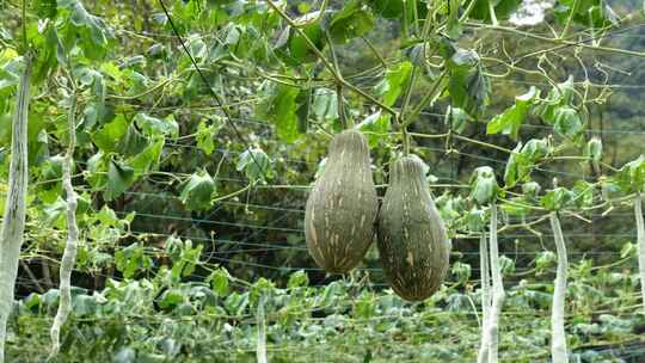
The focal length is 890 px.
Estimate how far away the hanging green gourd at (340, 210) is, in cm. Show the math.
Edges: (352, 130), (332, 273)
Physical size ≈ 21.9 cm
Apparent size = √((352 - 332)² + (273 - 130)²) = 144 px
Distance = focal length × physical size / apparent size = 890 × 21.9 / 144 = 135.4 cm
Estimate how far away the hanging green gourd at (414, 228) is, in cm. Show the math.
Edges: (394, 161), (427, 297)
Physical size ≈ 21.8 cm
Apparent size = √((427 - 394)² + (297 - 161)²) = 140 px
Distance = focal length × physical size / apparent size = 890 × 21.8 / 140 = 138.6 cm
